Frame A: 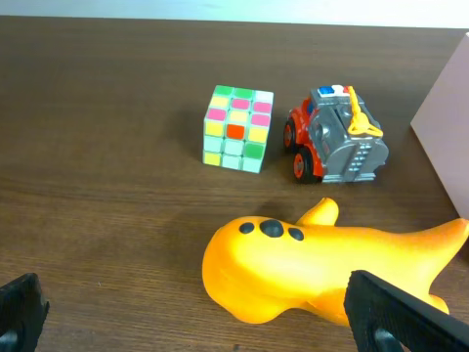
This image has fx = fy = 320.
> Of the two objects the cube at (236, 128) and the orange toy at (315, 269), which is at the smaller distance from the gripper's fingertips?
the orange toy
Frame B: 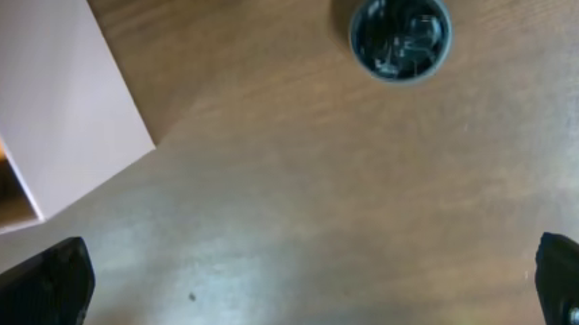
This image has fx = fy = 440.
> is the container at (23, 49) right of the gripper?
no
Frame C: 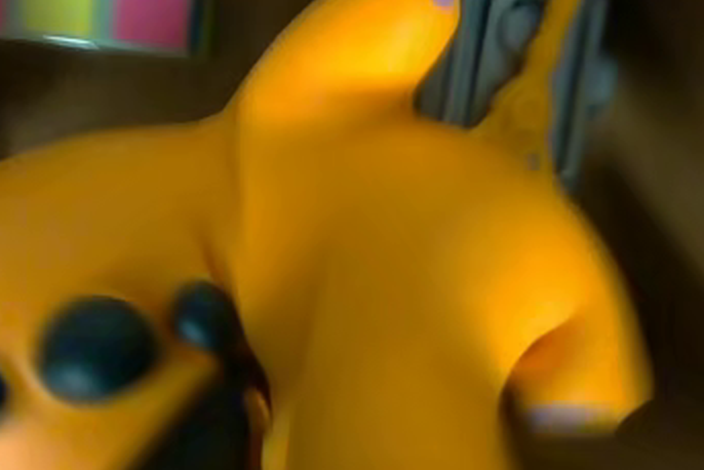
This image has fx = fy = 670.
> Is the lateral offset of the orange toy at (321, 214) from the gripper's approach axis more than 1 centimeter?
yes
